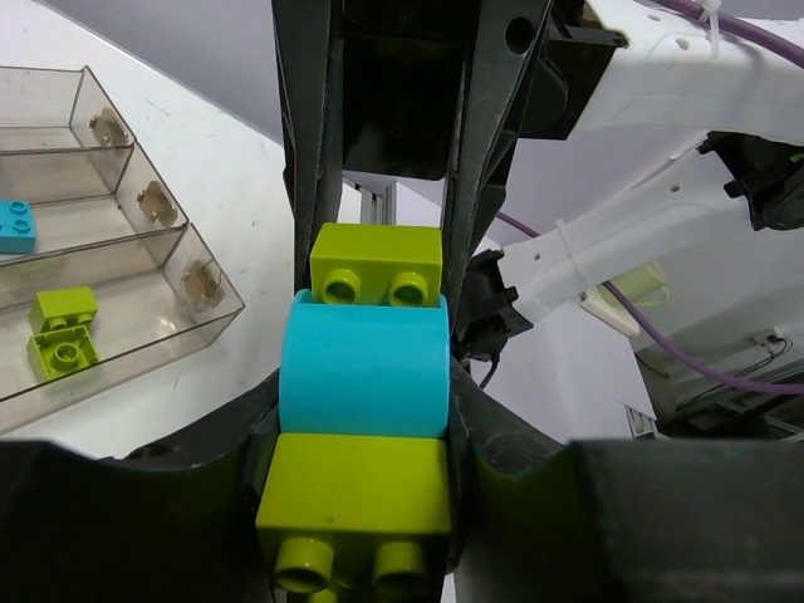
Which sideways direction is toward the yellow-green brick located at [59, 308] for the gripper, left or right?
(A) right
(B) left
B
Keeping the yellow-green brick located at [59, 308] where it is, which way must the cyan lego located at [364, 371] be moved to reach it, right or left?
(A) right
(B) left
B
For the yellow-green lego located at [364, 264] to reach the cyan lego located at [364, 371], which vertical direction in the image does it need to move?
(A) up
(B) down
B
Measured from the camera, is the yellow-green brick located at [59, 308] closer or farther than the yellow-green lego located at [364, 264]?
(A) farther
(B) closer
A
